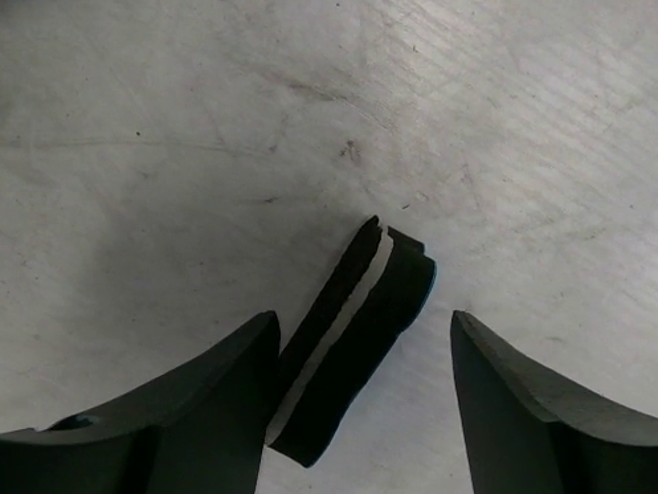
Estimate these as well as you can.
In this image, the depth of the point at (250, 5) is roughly 0.15 meters.
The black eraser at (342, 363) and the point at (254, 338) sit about 0.03 meters from each other.
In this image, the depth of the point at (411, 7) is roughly 0.15 meters.
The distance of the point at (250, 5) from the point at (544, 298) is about 0.13 meters.
